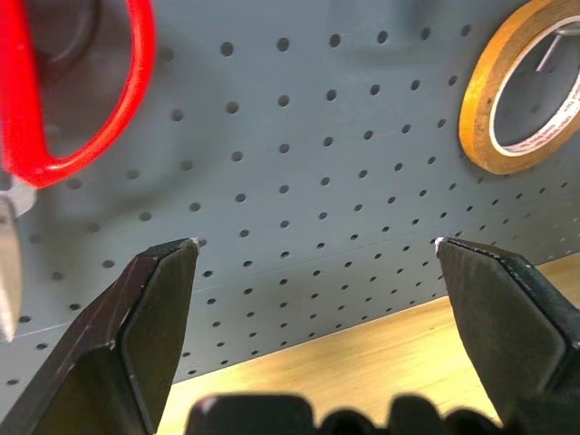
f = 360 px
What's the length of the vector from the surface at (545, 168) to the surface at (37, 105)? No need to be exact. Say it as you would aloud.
Thirty centimetres.
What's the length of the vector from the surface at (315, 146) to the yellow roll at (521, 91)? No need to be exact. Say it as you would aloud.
Thirteen centimetres.
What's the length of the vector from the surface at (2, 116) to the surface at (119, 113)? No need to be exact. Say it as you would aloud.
Three centimetres.
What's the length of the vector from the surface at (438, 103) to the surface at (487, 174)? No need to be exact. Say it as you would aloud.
Eight centimetres.
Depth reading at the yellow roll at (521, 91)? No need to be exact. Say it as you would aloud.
Twenty-one centimetres.
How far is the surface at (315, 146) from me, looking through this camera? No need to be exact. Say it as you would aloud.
Nineteen centimetres.
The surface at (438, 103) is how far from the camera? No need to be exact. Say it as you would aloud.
Twenty centimetres.
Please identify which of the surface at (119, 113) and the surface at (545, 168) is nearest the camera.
The surface at (119, 113).
